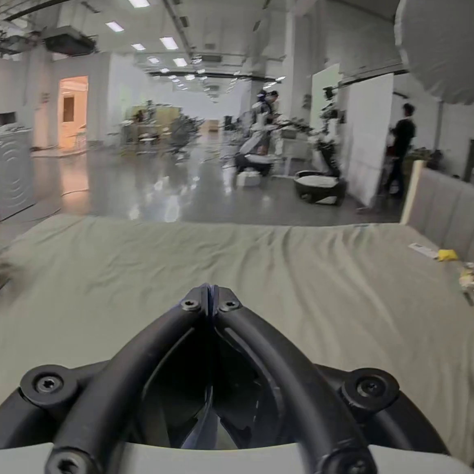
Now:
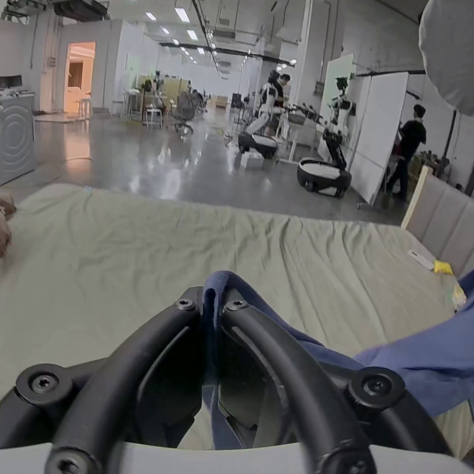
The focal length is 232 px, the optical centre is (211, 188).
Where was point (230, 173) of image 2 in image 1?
[228, 194]
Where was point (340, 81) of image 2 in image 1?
[327, 91]
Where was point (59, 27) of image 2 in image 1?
[50, 63]
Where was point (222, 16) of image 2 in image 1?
[208, 41]
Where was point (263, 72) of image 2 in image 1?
[252, 92]
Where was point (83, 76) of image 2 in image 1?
[76, 110]
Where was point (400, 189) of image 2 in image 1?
[398, 189]
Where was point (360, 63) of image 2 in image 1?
[345, 71]
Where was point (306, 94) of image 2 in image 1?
[296, 108]
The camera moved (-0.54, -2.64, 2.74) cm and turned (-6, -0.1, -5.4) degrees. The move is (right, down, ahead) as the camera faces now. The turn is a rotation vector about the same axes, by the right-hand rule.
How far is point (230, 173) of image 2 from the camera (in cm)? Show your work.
Same point in image 1: (228, 194)
Lens distortion: small
With the camera's turn undone = (228, 194) rotated by (6, 0.1, 5.4) degrees = (229, 171)
Shift in y = 171 - 173 = -2 px, too small to triangulate
Depth by eye ≈ 312.5 cm
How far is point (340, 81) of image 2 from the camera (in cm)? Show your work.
Same point in image 1: (327, 91)
Lens distortion: too large to triangulate
Depth by eye ≈ 244.3 cm
